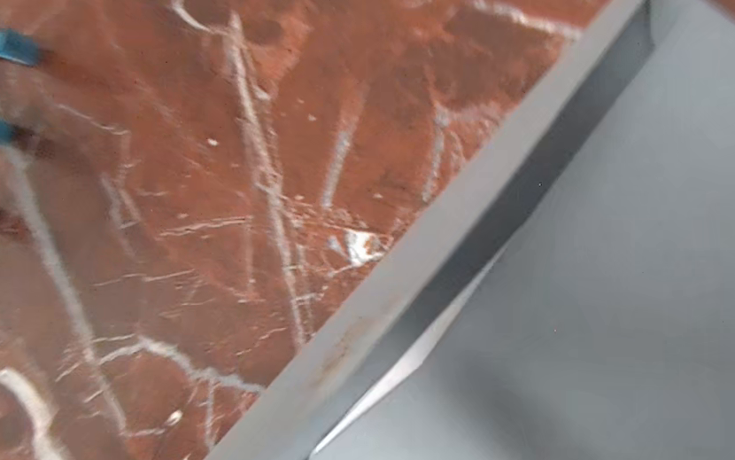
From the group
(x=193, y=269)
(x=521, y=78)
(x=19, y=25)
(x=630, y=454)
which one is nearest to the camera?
(x=630, y=454)

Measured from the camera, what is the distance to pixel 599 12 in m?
0.156

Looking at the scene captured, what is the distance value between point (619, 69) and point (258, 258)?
114 millimetres

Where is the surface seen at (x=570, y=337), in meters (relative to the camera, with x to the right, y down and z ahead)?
(0.050, 0.025, 0.144)

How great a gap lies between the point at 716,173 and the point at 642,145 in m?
0.018

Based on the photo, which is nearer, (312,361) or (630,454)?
(630,454)

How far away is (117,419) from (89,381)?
0.69 inches

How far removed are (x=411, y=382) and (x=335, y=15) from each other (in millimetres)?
108

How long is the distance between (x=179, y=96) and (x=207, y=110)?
1.4 cm

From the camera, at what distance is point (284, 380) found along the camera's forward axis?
0.573 ft

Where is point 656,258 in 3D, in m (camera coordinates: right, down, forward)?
(0.069, 0.006, 0.139)

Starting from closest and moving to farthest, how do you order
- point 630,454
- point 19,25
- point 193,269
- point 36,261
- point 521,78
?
point 630,454, point 521,78, point 193,269, point 36,261, point 19,25

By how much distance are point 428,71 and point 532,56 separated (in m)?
0.030

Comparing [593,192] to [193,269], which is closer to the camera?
[593,192]

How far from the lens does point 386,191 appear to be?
0.172 m

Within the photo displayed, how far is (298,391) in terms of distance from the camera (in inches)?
6.77

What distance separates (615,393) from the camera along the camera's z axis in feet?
0.451

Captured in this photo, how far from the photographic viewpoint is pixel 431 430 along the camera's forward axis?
154mm

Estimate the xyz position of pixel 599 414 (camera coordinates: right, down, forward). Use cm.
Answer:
(5.5, 4.1, 13.8)

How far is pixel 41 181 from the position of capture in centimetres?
23.3

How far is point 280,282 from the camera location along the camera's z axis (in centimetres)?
18.1

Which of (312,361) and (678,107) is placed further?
(312,361)

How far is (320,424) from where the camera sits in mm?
167
